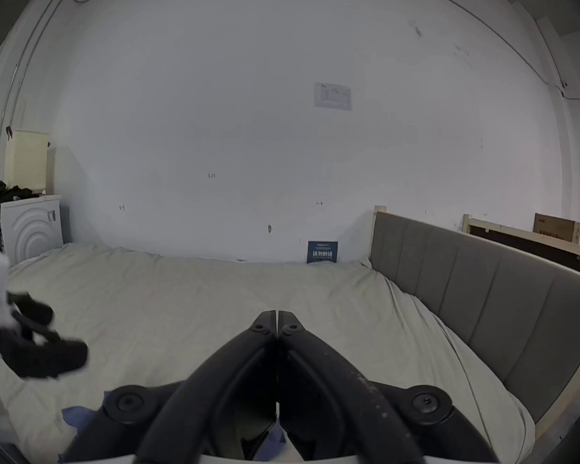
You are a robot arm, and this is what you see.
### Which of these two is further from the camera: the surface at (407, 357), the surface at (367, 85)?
The surface at (367, 85)

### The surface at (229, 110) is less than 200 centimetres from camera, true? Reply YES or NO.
YES

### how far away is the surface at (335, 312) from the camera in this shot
About 66.7 centimetres

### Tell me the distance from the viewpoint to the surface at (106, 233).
About 112.4 centimetres

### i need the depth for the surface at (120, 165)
About 105.2 centimetres

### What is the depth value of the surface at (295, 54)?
About 99.3 centimetres

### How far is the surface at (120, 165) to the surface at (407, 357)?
About 168.9 centimetres

